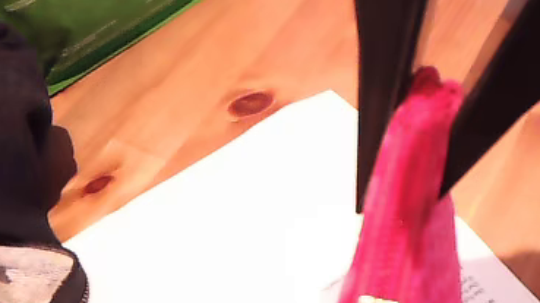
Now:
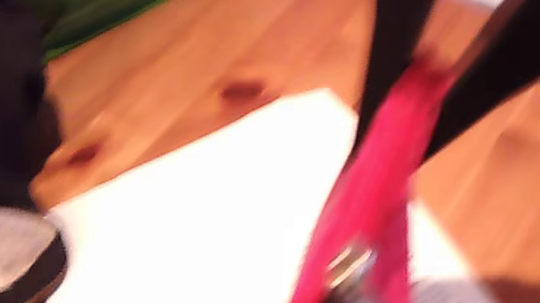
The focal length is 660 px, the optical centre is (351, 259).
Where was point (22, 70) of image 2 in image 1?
[25, 105]
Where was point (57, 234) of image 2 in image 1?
[76, 264]
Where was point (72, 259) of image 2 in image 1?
[91, 287]
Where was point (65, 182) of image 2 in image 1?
[80, 211]
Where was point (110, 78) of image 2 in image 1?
[119, 104]
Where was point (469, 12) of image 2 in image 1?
out of view
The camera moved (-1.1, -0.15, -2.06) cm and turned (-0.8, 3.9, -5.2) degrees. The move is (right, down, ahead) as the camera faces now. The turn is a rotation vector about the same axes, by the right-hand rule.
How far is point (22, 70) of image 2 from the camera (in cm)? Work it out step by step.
Same point in image 1: (25, 105)
Lens distortion: small
Corrected for the turn = (25, 105) rotated by (0.8, -3.9, 5.2) degrees = (-18, 57)
Parallax in x = -18 - 22 = -40 px
Pixels from centre = -18 - 351 = -369 px
Depth = (focal length * move right - pixels from centre * move ahead) / parallax = (660 * (-1.1) - (-369) * (-2.06)) / (-40) = (-726 - 760.14) / (-40) = -1486.14 / (-40) = 37.2 cm
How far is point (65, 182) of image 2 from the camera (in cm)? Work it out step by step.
Same point in image 1: (80, 211)
Lens distortion: small
Corrected for the turn = (80, 211) rotated by (0.8, -3.9, 5.2) degrees = (32, 173)
Parallax in x = 32 - 65 = -33 px
Pixels from centre = 32 - 351 = -319 px
Depth = (focal length * move right - pixels from centre * move ahead) / parallax = (660 * (-1.1) - (-319) * (-2.06)) / (-33) = (-726 - 657.14) / (-33) = -1383.14 / (-33) = 41.9 cm
